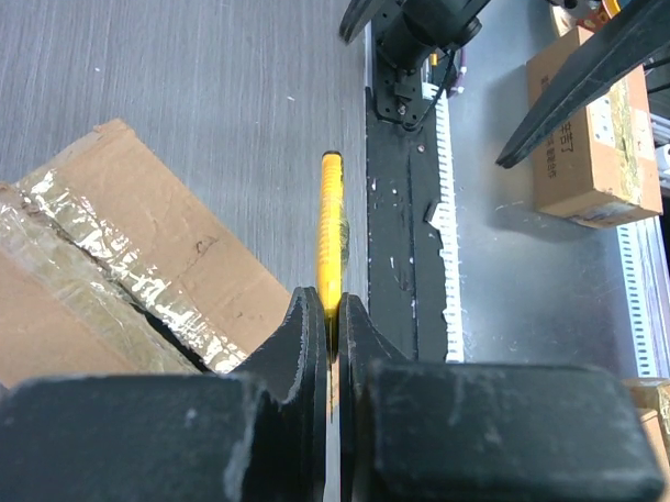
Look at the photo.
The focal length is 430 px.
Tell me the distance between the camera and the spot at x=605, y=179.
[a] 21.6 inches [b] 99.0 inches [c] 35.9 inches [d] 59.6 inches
[a]

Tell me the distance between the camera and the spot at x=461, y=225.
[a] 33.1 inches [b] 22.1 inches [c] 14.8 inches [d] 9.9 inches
[b]

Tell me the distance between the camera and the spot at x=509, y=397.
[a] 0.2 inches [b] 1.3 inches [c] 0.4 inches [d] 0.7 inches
[b]

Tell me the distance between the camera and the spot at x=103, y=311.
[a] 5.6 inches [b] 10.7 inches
[b]

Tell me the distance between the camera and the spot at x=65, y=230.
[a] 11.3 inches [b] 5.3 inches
[a]

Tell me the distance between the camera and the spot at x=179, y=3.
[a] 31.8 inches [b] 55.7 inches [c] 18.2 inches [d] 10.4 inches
[c]

